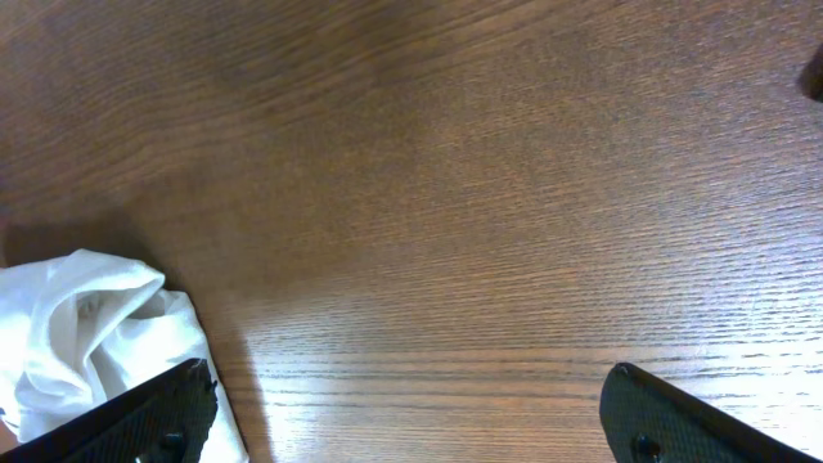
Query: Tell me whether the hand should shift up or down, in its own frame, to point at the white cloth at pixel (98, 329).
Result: down
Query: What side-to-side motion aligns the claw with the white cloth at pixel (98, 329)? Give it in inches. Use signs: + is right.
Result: -7.2
